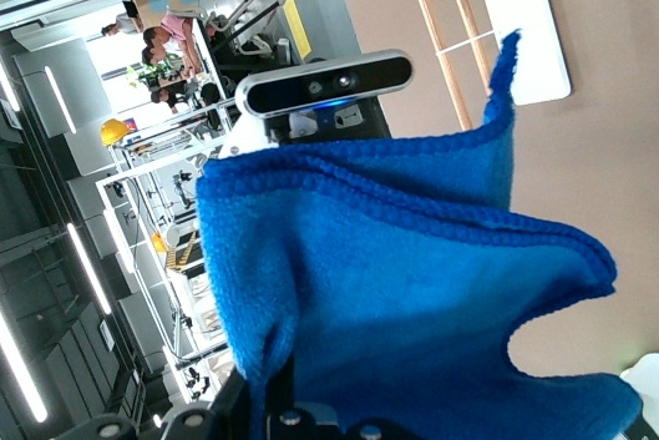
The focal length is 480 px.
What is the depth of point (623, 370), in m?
0.761
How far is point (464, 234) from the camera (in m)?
0.152
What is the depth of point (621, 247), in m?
0.680
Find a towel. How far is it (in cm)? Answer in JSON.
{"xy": [390, 303], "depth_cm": 16.1}
